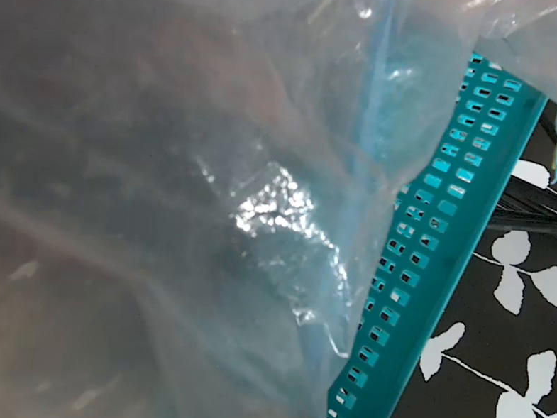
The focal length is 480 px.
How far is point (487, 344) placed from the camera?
87.2 cm

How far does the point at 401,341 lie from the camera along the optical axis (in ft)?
0.765

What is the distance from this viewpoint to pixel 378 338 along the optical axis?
0.239 metres

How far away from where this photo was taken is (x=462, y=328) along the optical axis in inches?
34.89

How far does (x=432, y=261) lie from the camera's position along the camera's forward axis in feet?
0.801

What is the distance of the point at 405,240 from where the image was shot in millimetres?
255

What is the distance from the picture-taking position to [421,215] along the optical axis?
25.8cm

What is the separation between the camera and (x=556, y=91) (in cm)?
20.0

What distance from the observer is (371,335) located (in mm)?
242
